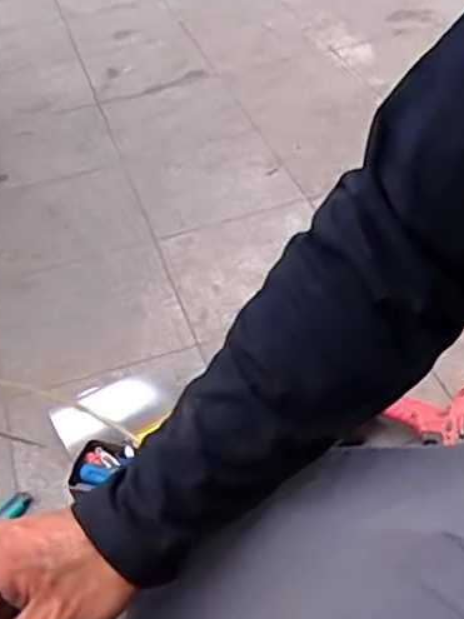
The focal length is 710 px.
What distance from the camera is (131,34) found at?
2.065m

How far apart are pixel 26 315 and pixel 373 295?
35.27 inches

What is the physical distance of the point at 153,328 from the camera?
1152mm

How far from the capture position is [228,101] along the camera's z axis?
5.790 ft

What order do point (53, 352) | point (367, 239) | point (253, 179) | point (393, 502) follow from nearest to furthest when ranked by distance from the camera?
1. point (367, 239)
2. point (393, 502)
3. point (53, 352)
4. point (253, 179)

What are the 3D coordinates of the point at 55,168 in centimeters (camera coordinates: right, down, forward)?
(-37.0, -29.2, 157.4)

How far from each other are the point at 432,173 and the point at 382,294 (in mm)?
75

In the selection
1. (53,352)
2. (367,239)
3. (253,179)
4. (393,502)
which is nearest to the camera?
(367,239)

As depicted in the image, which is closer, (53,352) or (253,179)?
(53,352)

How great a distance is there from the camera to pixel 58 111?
1736mm

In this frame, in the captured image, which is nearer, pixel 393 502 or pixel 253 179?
pixel 393 502

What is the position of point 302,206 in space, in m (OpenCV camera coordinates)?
(0.135, -0.189, 1.376)

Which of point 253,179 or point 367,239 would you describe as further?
point 253,179

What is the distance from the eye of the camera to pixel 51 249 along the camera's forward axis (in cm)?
133.4

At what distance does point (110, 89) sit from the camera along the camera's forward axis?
1.805 meters

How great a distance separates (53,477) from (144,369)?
21.4 cm

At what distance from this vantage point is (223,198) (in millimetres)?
1410

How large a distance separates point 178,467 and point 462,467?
0.196 metres

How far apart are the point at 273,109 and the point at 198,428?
1427 millimetres

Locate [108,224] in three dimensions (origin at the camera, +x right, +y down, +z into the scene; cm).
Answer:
(-22.9, -15.4, 137.6)

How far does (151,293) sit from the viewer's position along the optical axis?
4.036 ft

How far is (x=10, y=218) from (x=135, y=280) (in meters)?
0.331

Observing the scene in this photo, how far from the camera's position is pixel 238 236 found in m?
1.320
